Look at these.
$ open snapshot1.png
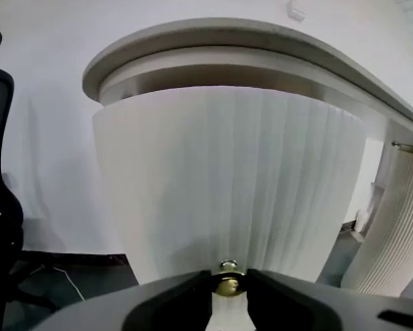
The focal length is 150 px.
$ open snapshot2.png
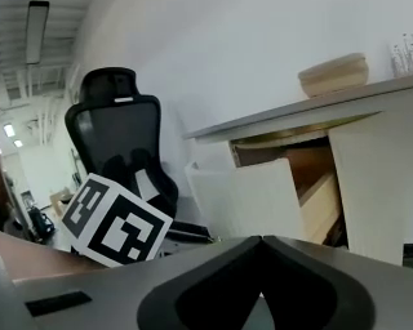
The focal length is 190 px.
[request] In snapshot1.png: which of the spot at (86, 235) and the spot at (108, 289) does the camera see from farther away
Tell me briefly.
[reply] The spot at (86, 235) is deeper.
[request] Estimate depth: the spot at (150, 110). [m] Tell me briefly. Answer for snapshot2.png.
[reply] Roughly 1.078 metres from the viewpoint.
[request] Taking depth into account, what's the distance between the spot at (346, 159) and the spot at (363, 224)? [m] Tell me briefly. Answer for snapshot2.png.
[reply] ~0.136 metres
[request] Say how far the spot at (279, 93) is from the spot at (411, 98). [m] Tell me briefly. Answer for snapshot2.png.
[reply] 0.658 metres or so.
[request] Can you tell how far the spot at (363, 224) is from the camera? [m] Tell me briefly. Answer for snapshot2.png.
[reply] The spot at (363, 224) sits about 0.259 metres away.
